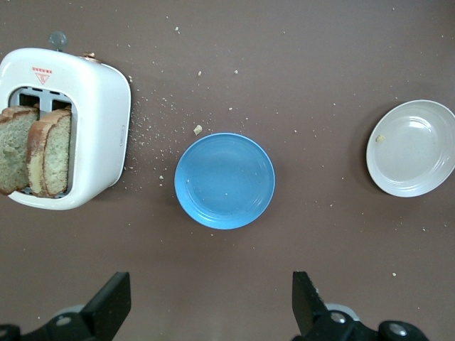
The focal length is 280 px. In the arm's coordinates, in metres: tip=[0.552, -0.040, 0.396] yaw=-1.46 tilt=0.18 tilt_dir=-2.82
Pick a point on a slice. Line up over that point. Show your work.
Slice: at (18, 118)
Where the gripper would land: (216, 152)
Gap right in the picture ≈ -0.245 m
Gap up in the picture ≈ 0.083 m
Picture right, in the arm's axes = (cos(yaw), sin(yaw)) = (cos(-1.46), sin(-1.46)) = (0.111, -0.994)
Picture up, in the arm's axes = (-sin(yaw), cos(yaw)) = (0.994, 0.111)
Move = gap right × picture right + gap up × picture up = -0.245 × (0.111, -0.994) + 0.083 × (0.994, 0.111) = (0.055, 0.253) m
Target = tip + move = (0.552, -0.040) + (0.055, 0.253) = (0.607, 0.213) m
Distance to move = √(0.055² + 0.253²) = 0.259 m
Lined up to begin with (within 0.02 m)? 0.259 ≥ 0.02, so no
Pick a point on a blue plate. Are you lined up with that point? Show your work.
Blue plate: at (225, 174)
Where the gripper would land: (216, 152)
Gap right in the picture ≈ 0.015 m
Gap up in the picture ≈ -0.047 m
Picture right, in the arm's axes = (cos(yaw), sin(yaw)) = (cos(-1.46), sin(-1.46)) = (0.111, -0.994)
Picture up, in the arm's axes = (-sin(yaw), cos(yaw)) = (0.994, 0.111)
Move = gap right × picture right + gap up × picture up = 0.015 × (0.111, -0.994) + (-0.047) × (0.994, 0.111) = (-0.045, -0.020) m
Target = tip + move = (0.552, -0.040) + (-0.045, -0.020) = (0.507, -0.060) m
Distance to move = √((-0.045)² + (-0.020)²) = 0.049 m
Lined up (within 0.02 m)? 0.049 ≥ 0.02, so no
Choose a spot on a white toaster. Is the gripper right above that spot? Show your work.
White toaster: at (55, 78)
Where the gripper would land: (216, 152)
Gap right in the picture ≈ -0.207 m
Gap up in the picture ≈ 0.133 m
Picture right, in the arm's axes = (cos(yaw), sin(yaw)) = (cos(-1.46), sin(-1.46)) = (0.111, -0.994)
Picture up, in the arm's axes = (-sin(yaw), cos(yaw)) = (0.994, 0.111)
Move = gap right × picture right + gap up × picture up = -0.207 × (0.111, -0.994) + 0.133 × (0.994, 0.111) = (0.109, 0.221) m
Target = tip + move = (0.552, -0.040) + (0.109, 0.221) = (0.661, 0.181) m
Distance to move = √(0.109² + 0.221²) = 0.246 m
Lined up (within 0.02 m)? 0.246 ≥ 0.02, so no
